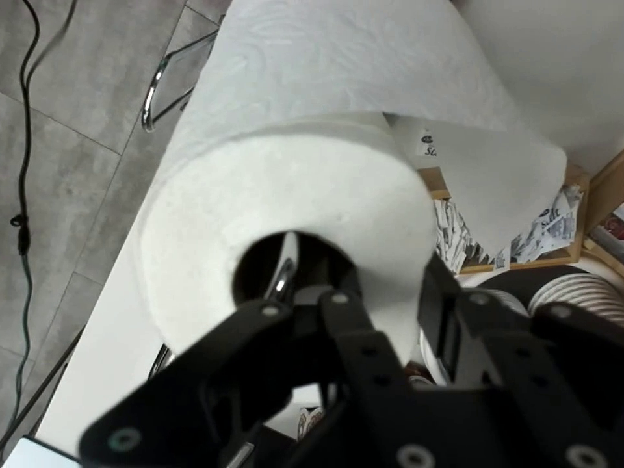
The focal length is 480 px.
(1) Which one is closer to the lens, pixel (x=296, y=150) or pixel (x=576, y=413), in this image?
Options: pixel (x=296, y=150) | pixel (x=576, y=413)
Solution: pixel (x=576, y=413)
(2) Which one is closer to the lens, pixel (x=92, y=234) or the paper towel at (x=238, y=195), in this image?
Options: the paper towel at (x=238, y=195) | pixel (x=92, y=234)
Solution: the paper towel at (x=238, y=195)
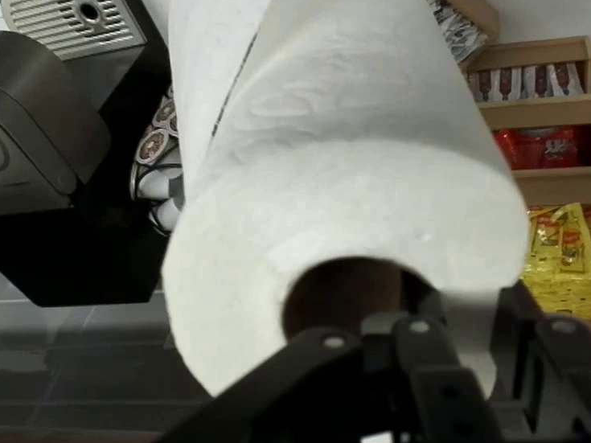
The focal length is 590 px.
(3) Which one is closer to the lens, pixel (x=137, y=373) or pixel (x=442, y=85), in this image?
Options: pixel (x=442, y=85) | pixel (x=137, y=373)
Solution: pixel (x=442, y=85)
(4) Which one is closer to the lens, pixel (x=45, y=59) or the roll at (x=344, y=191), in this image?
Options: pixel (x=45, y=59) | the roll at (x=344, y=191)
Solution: the roll at (x=344, y=191)
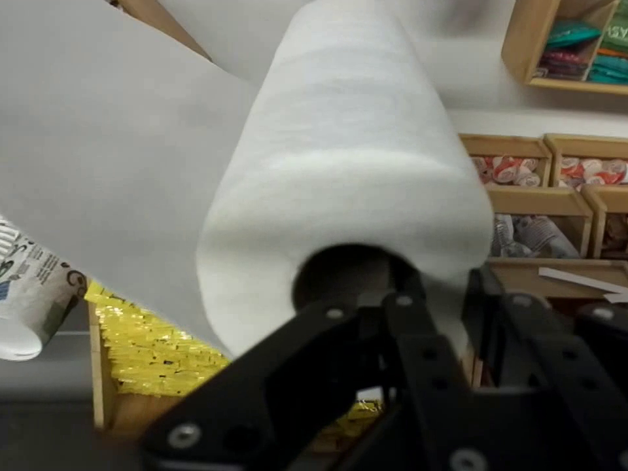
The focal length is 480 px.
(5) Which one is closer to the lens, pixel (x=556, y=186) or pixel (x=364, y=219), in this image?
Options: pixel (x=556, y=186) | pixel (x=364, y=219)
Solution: pixel (x=364, y=219)
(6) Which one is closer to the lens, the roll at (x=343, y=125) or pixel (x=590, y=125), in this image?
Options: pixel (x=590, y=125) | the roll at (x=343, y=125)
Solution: the roll at (x=343, y=125)
